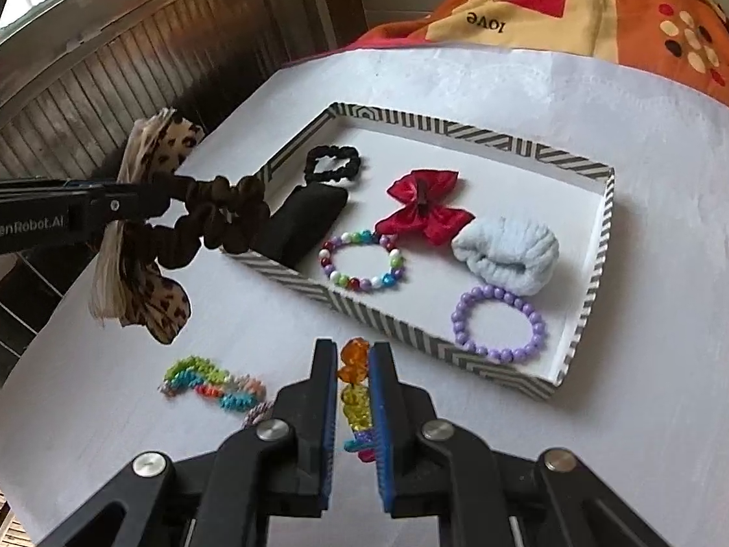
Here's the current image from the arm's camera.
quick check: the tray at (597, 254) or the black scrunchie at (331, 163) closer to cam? tray
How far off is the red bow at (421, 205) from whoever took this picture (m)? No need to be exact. 0.34
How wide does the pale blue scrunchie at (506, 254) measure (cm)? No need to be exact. 5
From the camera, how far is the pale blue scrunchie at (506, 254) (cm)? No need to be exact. 28
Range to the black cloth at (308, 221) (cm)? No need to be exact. 35
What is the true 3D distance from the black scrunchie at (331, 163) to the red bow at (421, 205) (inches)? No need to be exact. 6
